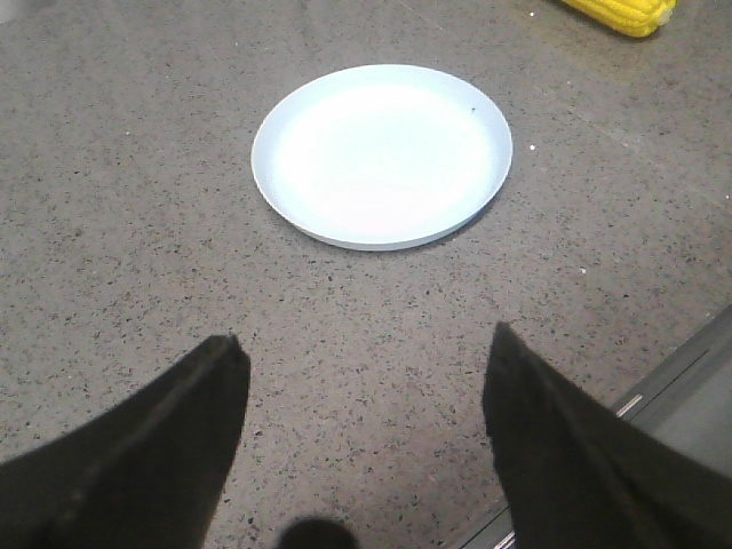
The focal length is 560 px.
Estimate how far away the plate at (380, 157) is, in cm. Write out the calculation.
Physical size ≈ 18.2 cm
Edge pixels: (252, 157), (510, 157)
Size in pixels = 510 - 252 = 258 px
Depth = focal length * physical size / size in pixels = 560 * 18.2 / 258 = 39.5 cm
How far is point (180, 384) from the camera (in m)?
0.092
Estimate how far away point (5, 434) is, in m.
0.307
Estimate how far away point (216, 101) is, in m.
0.475
